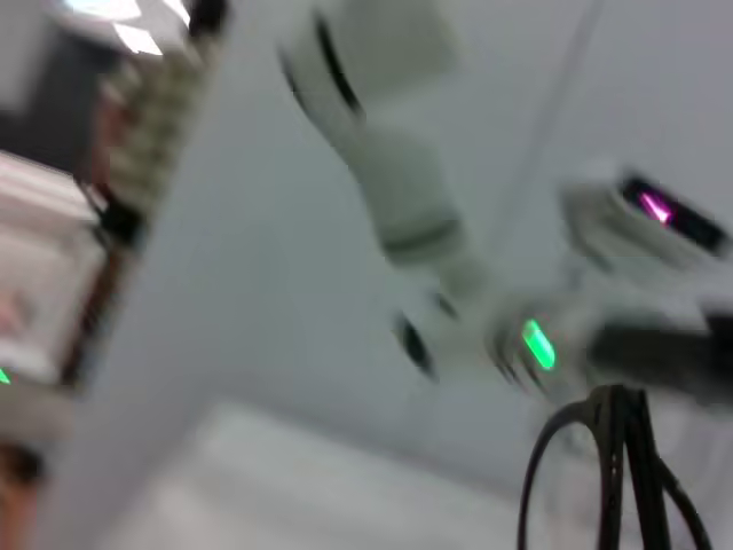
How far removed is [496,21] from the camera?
0.81 metres

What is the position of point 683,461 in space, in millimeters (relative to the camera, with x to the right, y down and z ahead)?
(361, 215, 819)

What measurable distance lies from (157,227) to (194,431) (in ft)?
0.80

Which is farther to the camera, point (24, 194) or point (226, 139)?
point (24, 194)

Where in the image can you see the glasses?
(613,482)

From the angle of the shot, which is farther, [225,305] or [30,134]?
[30,134]

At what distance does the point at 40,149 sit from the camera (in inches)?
110.48

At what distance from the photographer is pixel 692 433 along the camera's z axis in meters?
0.82

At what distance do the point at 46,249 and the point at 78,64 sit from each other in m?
0.74

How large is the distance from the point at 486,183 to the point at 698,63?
10.99 inches

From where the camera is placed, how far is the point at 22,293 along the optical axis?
2.75m

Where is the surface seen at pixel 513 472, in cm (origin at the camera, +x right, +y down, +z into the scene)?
(16.3, 22.9, 81.8)

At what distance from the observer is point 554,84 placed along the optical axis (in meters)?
0.81

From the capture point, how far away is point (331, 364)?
0.81 m

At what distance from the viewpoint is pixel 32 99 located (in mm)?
2795

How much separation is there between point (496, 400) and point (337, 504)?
0.822ft

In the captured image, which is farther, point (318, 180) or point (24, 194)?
point (24, 194)

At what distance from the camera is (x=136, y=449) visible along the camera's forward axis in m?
0.82
